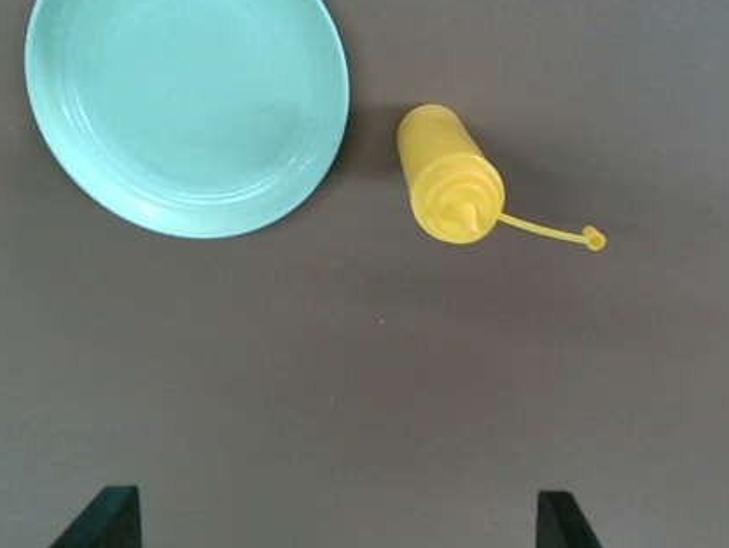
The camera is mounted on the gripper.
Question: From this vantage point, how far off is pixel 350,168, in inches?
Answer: 18.8

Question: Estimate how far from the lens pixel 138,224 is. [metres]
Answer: 0.492

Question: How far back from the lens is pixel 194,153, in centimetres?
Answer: 46.4

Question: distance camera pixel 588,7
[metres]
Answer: 0.435

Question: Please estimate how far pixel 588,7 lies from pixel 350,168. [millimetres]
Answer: 192

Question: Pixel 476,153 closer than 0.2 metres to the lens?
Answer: no

